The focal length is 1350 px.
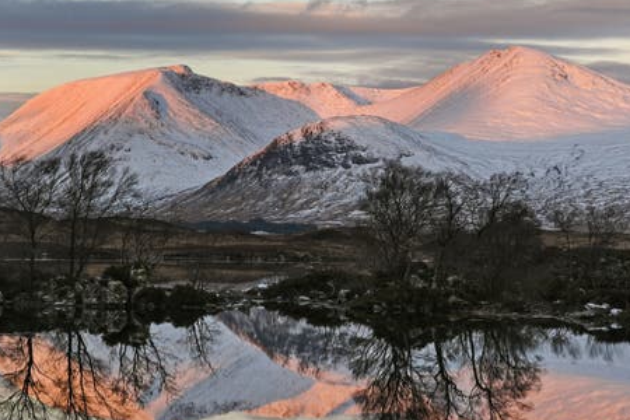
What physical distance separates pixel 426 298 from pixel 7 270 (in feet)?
85.0

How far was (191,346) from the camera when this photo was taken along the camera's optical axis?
47.0m

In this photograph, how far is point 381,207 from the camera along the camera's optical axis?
7767 centimetres

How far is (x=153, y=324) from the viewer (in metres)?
57.7

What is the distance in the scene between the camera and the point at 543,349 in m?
45.0

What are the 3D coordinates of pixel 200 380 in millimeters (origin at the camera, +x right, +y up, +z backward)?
(-3084, -4602, -36750)

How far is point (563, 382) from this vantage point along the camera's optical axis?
116 ft

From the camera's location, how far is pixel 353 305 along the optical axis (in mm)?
67398

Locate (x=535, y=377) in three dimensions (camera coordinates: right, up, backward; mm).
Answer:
(6010, -4562, -36758)

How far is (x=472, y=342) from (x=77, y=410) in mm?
19595

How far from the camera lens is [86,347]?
44.5 metres

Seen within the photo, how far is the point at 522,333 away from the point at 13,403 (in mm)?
24674

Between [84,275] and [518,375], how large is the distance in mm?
42551

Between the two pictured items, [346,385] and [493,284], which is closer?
[346,385]

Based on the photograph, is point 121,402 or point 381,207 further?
point 381,207

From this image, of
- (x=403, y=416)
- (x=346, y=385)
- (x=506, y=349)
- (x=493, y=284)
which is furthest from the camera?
(x=493, y=284)

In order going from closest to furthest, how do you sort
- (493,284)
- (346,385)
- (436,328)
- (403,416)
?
(403,416) < (346,385) < (436,328) < (493,284)

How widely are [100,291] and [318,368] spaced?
30.0 metres

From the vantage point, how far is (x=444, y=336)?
48.6m

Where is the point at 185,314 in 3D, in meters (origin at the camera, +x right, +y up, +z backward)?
(-6.15, -4.95, -64.52)

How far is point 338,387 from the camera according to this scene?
116 feet

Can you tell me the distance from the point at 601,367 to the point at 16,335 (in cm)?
2133

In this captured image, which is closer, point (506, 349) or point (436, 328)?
point (506, 349)
